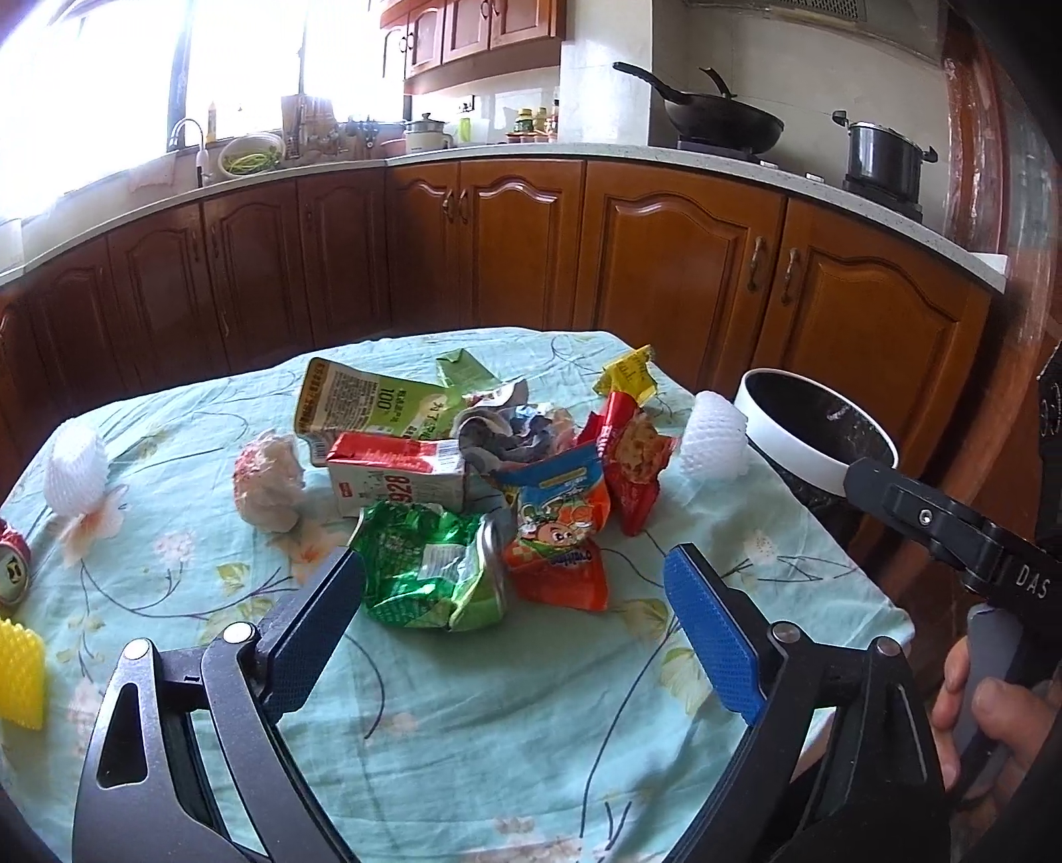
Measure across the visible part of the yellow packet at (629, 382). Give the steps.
True size ≈ 4.4 cm
Edge pixels: (618, 360), (641, 404)
Size in pixels = √((641 - 618)² + (404 - 360)²) = 50 px
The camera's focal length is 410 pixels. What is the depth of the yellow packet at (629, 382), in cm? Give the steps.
Depth = focal length × true size / size in pixels = 410 × 4.4 / 50 = 36.1 cm
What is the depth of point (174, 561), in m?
0.20
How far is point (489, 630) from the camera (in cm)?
19.2
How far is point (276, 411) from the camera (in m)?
0.35
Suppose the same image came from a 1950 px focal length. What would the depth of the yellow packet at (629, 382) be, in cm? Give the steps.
Depth = focal length × true size / size in pixels = 1950 × 4.4 / 50 = 171.6 cm
